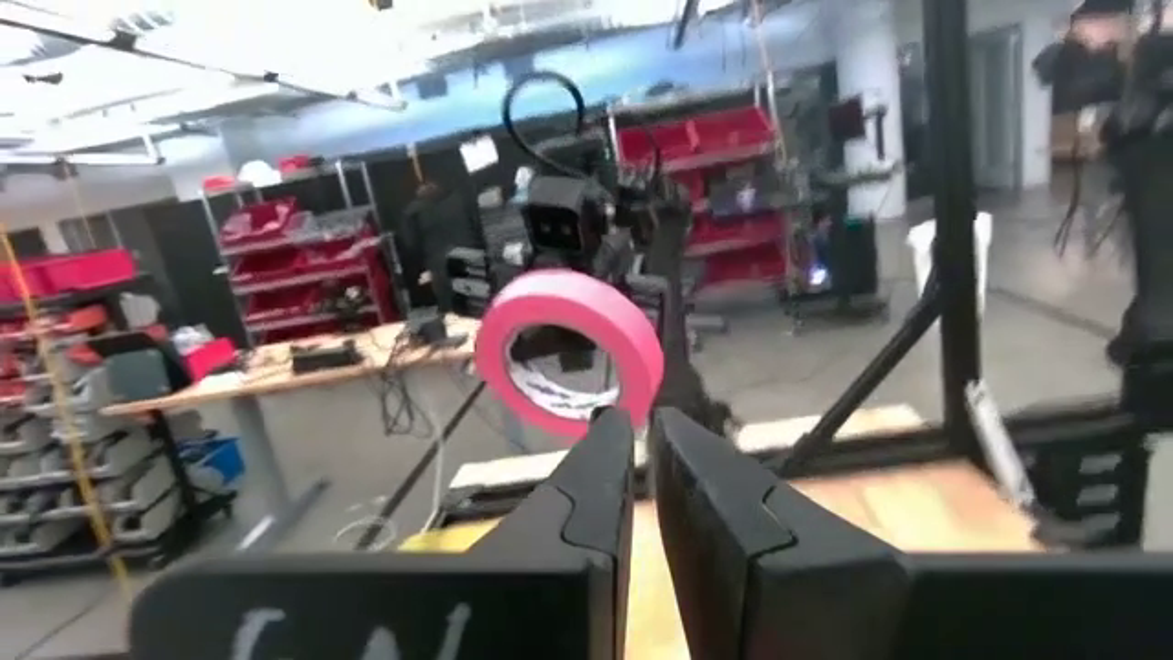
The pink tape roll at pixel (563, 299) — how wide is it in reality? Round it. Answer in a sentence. Measured across, the pink tape roll at pixel (563, 299) comes to 4 inches.
